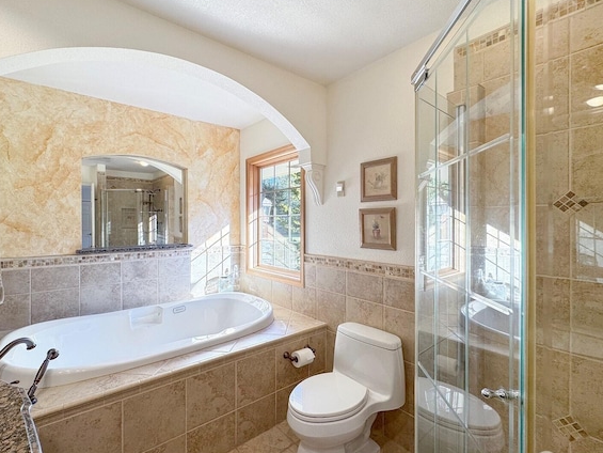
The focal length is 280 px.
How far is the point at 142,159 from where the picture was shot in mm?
2728

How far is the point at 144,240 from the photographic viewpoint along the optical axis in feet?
9.12

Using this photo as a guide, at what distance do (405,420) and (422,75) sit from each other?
6.58ft

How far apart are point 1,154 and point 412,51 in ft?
9.81

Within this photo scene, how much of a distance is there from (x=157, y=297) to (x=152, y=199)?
3.20ft

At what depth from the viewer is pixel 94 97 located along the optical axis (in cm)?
243

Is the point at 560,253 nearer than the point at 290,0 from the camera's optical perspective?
Yes

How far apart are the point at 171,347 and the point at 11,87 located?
2287 mm

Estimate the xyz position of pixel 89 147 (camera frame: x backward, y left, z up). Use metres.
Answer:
(-2.42, 1.83, 0.68)

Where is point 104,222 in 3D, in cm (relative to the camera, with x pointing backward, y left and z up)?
(-256, 179, 4)

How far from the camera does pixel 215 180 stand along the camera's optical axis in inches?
124

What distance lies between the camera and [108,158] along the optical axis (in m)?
2.54

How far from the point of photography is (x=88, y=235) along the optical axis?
2453 millimetres

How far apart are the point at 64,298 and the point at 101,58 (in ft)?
6.28

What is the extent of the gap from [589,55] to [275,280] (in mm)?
2538

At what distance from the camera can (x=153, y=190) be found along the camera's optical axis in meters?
2.81

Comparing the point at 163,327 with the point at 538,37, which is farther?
the point at 163,327

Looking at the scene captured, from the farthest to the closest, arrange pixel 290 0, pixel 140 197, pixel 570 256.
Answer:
pixel 140 197
pixel 290 0
pixel 570 256

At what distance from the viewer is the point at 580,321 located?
102 cm

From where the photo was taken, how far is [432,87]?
4.24ft

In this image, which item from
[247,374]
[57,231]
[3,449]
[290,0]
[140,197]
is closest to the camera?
[3,449]

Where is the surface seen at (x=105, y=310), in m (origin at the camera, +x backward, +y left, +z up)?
(-2.48, 1.72, -0.73)

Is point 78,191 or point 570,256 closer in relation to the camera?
point 570,256
